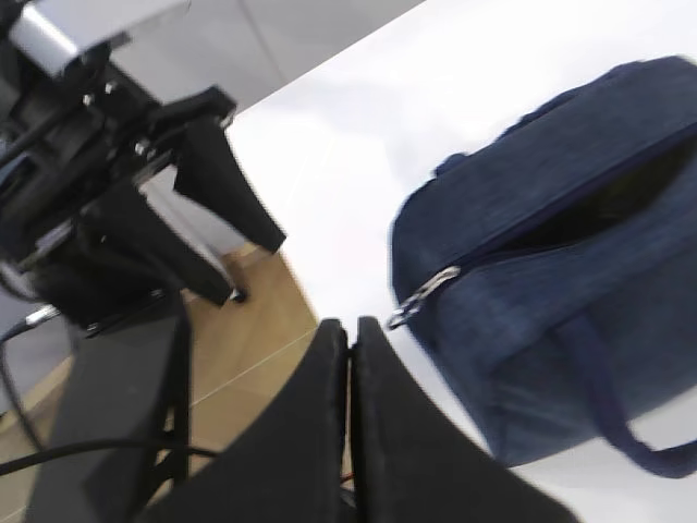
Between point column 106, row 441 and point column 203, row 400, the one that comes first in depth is point column 106, row 441.
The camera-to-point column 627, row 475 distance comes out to 34.6cm.
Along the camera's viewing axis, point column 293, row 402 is 8.3cm out.
